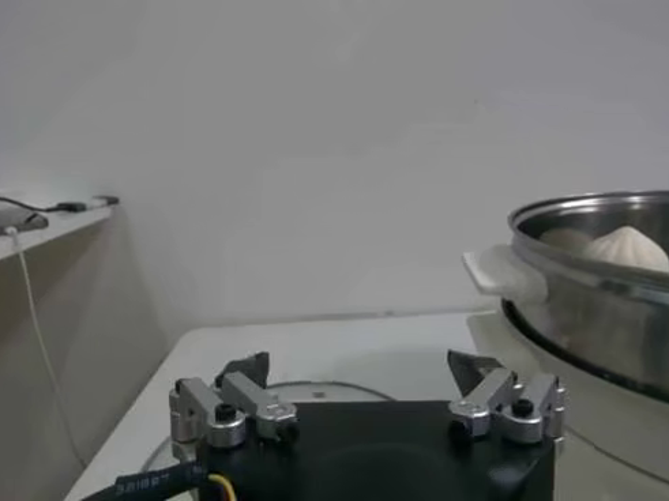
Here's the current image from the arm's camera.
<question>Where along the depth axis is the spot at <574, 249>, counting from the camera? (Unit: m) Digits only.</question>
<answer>0.445</answer>
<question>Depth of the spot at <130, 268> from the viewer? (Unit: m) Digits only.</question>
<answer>0.711</answer>
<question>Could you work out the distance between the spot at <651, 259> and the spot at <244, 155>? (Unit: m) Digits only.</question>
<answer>0.516</answer>
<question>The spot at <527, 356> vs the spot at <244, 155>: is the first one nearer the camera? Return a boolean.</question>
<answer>true</answer>
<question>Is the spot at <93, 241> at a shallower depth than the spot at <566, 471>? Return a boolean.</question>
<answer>false</answer>
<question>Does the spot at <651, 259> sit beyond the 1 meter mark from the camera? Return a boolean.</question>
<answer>false</answer>
